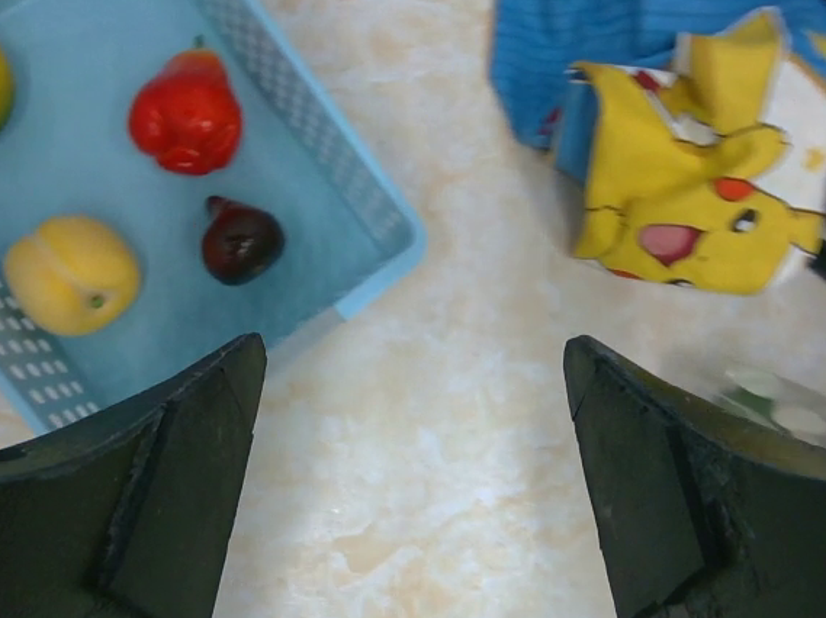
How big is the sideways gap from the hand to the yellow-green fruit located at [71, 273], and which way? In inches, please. Roughly 7.1 inches left for the yellow-green fruit located at [71, 273].
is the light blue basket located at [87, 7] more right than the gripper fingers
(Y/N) N.
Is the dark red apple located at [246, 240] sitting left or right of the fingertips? left
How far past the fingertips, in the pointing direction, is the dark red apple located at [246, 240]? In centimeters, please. 14.3 centimeters.
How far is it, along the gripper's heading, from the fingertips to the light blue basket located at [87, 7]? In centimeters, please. Looks like 28.2 centimeters.
